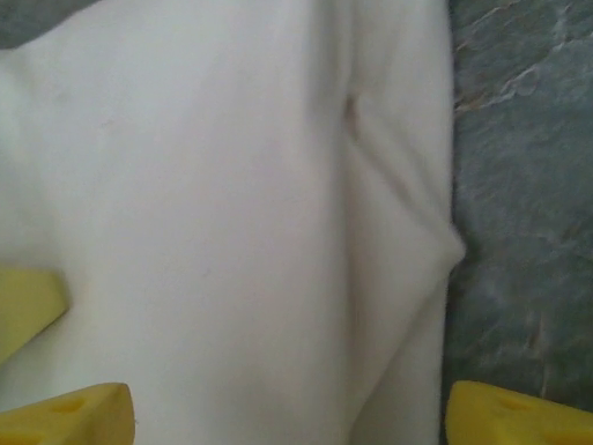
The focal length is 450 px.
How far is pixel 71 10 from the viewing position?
0.227m

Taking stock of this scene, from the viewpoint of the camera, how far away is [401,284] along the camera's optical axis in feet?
0.383

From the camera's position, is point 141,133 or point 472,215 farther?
point 141,133

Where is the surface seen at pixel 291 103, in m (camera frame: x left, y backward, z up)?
(0.001, -0.120, 0.031)

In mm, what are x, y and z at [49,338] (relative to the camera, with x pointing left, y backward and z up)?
(89, -159, -42)

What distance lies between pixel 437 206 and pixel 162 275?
8.2cm

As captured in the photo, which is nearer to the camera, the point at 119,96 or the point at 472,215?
the point at 472,215

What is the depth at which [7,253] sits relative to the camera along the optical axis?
169mm

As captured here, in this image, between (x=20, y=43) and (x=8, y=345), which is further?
(x=20, y=43)

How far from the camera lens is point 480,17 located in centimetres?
11.6

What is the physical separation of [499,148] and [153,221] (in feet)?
0.326

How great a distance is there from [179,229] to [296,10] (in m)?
0.069

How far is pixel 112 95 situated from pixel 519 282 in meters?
0.131

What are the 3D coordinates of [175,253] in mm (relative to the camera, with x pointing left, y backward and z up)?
(36, -135, -9)

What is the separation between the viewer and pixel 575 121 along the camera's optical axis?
0.103 meters

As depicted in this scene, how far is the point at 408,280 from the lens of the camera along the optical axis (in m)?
0.116

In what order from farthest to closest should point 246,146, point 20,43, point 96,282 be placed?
point 20,43 → point 96,282 → point 246,146

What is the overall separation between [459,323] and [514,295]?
0.015m

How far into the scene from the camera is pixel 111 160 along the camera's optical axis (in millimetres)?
145

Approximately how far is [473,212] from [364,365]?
49 mm

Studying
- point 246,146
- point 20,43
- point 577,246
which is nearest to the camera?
point 577,246

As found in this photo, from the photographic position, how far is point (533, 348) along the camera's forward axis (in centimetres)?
10.6

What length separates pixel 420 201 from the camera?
0.388 ft
